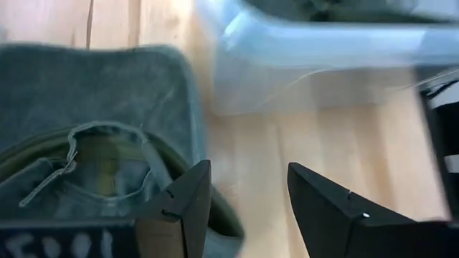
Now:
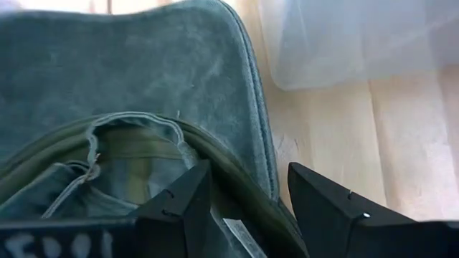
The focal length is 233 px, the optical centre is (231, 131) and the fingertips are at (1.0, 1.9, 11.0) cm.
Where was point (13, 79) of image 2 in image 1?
[9, 94]
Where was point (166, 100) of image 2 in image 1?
[132, 114]
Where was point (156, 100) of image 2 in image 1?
[124, 114]
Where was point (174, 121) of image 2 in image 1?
[138, 130]
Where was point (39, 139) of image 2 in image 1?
[26, 140]
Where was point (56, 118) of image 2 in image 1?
[41, 125]
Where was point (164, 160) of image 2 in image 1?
[128, 161]
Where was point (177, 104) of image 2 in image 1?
[141, 117]
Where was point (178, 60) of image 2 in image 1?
[143, 87]
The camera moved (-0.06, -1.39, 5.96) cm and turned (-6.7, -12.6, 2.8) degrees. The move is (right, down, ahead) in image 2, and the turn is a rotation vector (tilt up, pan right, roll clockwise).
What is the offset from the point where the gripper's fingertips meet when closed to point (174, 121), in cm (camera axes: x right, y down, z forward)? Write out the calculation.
In image 1: (138, 130)
Lens distortion: small
Corrected for the turn = (138, 130) rotated by (6.7, 12.6, -2.8) degrees = (192, 107)
Shift in x = 192 - 174 = 18 px
Pixels from centre = 192 - 231 = -39 px
Depth = (focal length * move right - pixels from centre * move ahead) / shift = (233 * (-0.06) - (-39) * 5.96) / 18 = (-13.98 - (-232.44)) / 18 = 218.46 / 18 = 12.1 cm
Right of the camera = (x - centre x) * depth / focal length = (174 - 231) * 12.1 / 233 = -3.0 cm
Down from the camera = (y - centre y) * depth / focal length = (121 - 131) * 12.1 / 233 = -0.5 cm
Offset = (right, down, depth) - fingertips = (-3.0, -0.5, 12.1) - (1.0, 1.9, 11.0) = (-4.0, -2.4, 1.1) cm
If I closed now, would that point be between the fingertips? no
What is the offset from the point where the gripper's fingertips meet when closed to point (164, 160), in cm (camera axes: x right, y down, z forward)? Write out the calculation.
In image 1: (128, 161)
Lens distortion: small
Corrected for the turn = (128, 161) rotated by (6.7, 12.6, -2.8) degrees = (186, 136)
Shift in y = 136 - 160 = -24 px
Pixels from centre = 136 - 131 = 5 px
Depth = (focal length * move down - pixels from centre * move ahead) / shift = (233 * (-1.39) - 5 * 5.96) / (-24) = (-323.87 - 29.8) / (-24) = -353.67 / (-24) = 14.7 cm
Right of the camera = (x - centre x) * depth / focal length = (164 - 231) * 14.7 / 233 = -4.2 cm
Down from the camera = (y - centre y) * depth / focal length = (160 - 131) * 14.7 / 233 = 1.8 cm
Offset = (right, down, depth) - fingertips = (-4.2, 1.8, 14.7) - (1.0, 1.9, 11.0) = (-5.2, -0.1, 3.7) cm
If I closed now, would that point be between the fingertips? no
